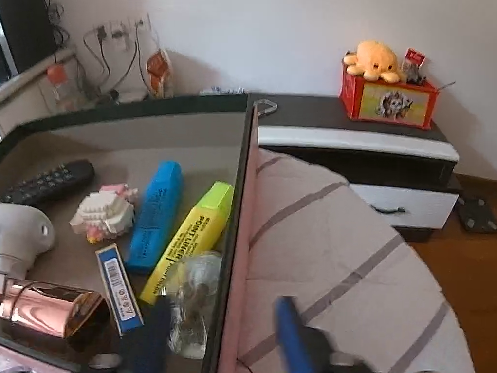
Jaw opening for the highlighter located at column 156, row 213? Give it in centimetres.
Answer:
3 cm
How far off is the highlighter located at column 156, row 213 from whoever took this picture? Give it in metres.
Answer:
0.21 m
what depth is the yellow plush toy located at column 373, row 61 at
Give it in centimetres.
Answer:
74 cm
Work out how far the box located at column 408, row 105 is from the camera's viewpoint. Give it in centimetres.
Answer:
80 cm
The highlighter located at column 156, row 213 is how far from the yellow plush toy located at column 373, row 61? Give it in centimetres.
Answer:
90 cm
